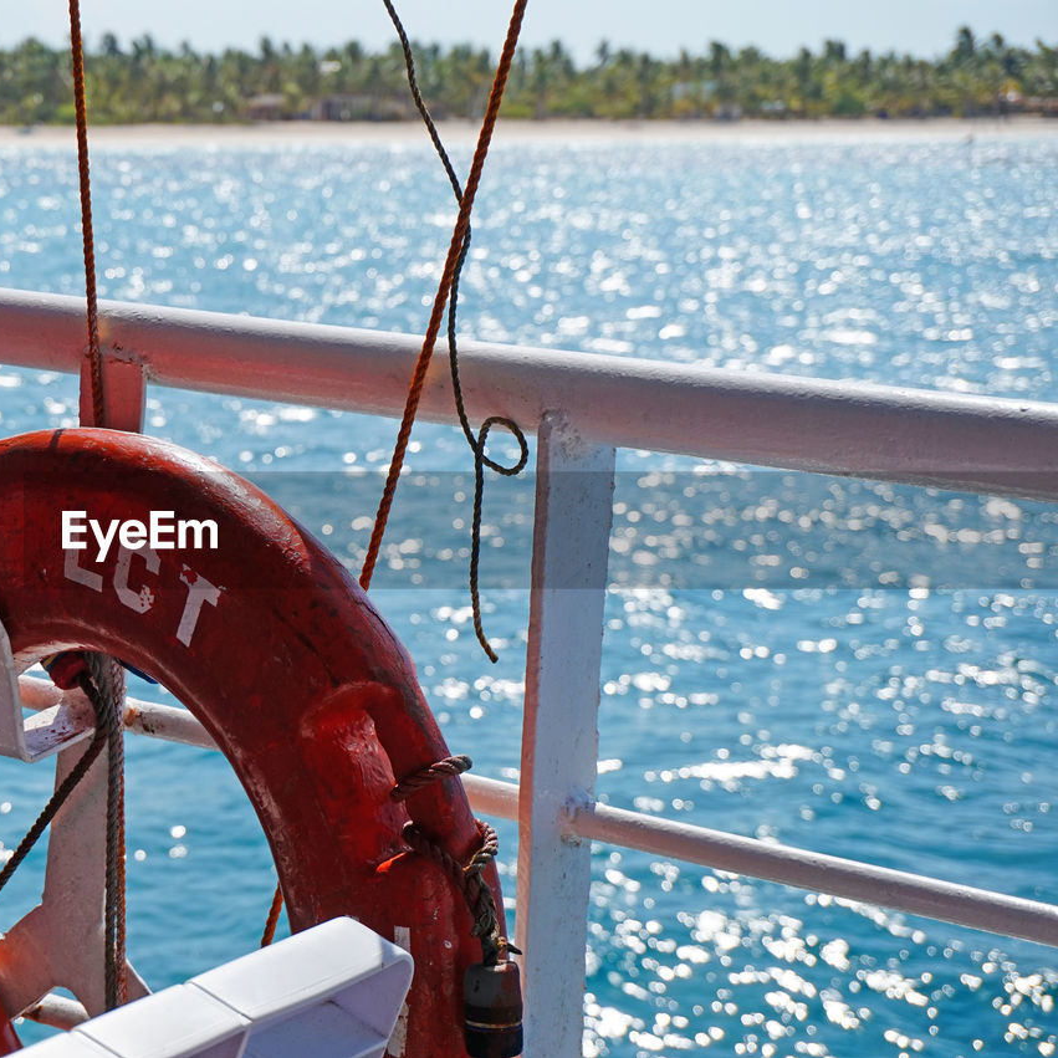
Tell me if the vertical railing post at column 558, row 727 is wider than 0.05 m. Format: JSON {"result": true}
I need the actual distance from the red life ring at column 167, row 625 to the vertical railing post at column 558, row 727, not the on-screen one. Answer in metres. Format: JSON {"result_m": 0.42}
